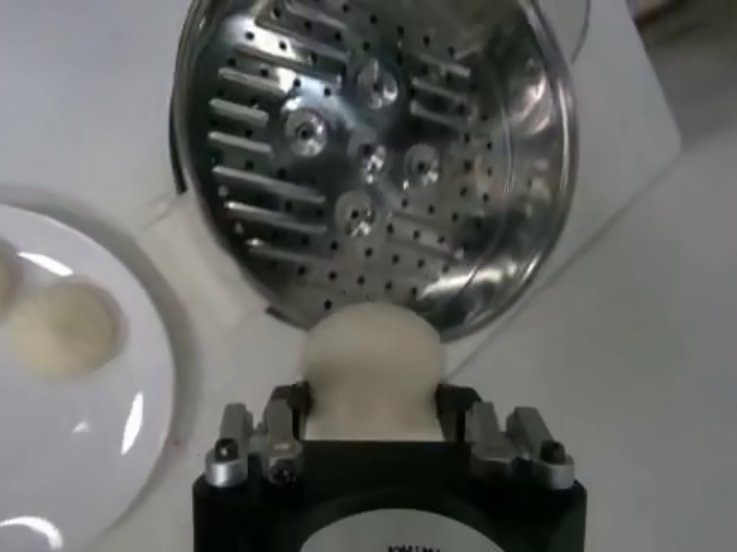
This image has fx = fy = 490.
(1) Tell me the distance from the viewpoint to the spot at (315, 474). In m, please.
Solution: 0.144
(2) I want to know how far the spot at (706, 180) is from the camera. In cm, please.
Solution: 71.4
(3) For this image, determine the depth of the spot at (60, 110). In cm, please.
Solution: 43.0
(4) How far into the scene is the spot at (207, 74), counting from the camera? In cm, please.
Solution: 33.8
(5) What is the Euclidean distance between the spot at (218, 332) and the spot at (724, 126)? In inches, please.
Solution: 33.2
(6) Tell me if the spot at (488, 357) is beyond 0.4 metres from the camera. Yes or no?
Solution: Yes
